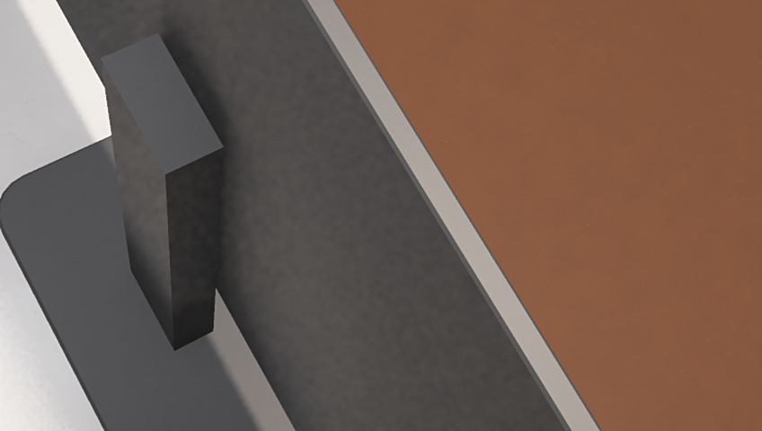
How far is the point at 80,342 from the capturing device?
2.452ft

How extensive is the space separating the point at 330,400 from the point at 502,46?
141.1 centimetres

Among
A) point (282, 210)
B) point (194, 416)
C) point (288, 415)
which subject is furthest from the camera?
point (194, 416)

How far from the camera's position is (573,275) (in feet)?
5.919

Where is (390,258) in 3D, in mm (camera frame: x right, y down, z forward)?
(3, 12, 382)

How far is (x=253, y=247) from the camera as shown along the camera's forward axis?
1.813 feet

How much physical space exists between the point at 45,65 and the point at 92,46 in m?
0.131

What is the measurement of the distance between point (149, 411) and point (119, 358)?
0.116 ft

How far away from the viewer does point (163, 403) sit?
0.742 m

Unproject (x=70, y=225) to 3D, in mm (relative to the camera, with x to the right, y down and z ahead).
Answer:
(-181, 6, 770)

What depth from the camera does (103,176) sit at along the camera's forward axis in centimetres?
78.3

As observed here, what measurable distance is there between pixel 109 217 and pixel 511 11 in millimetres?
1250

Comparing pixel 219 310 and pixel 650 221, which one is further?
pixel 650 221

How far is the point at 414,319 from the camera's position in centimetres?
38.8

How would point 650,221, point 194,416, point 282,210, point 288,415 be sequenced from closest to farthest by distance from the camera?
point 282,210 → point 288,415 → point 194,416 → point 650,221

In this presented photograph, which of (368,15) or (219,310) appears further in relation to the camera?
(368,15)

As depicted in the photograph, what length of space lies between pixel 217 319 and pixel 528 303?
3.484 feet

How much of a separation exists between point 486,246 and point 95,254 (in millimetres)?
478

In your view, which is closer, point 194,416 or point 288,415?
point 288,415

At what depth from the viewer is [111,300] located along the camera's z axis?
0.758m

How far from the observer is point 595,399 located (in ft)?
5.731

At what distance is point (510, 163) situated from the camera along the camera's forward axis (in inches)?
72.82

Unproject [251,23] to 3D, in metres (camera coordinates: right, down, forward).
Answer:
(-0.040, -0.058, 0.401)
